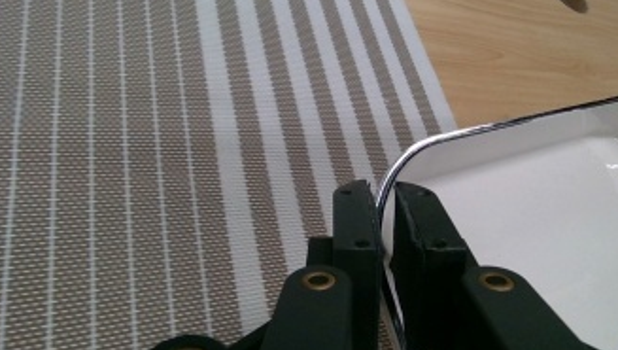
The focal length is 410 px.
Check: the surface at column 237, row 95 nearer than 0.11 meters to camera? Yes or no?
no
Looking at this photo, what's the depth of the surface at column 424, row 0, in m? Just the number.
0.309
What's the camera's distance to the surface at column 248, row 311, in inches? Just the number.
6.4
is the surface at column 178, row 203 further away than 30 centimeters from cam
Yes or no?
no
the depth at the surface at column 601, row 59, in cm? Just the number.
36.2
